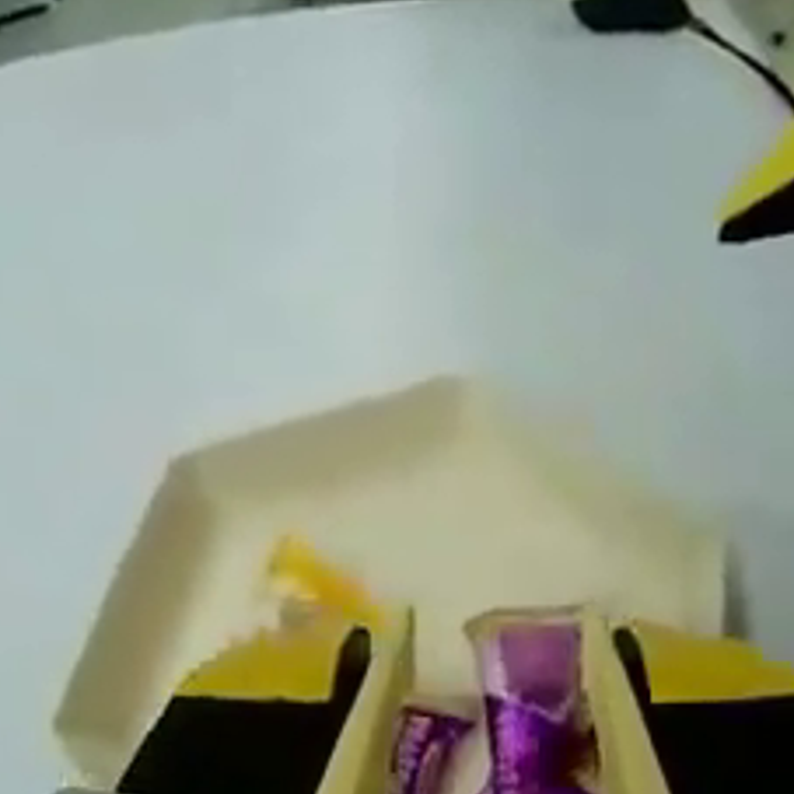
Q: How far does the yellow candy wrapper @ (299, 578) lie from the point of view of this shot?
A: approximately 9 inches
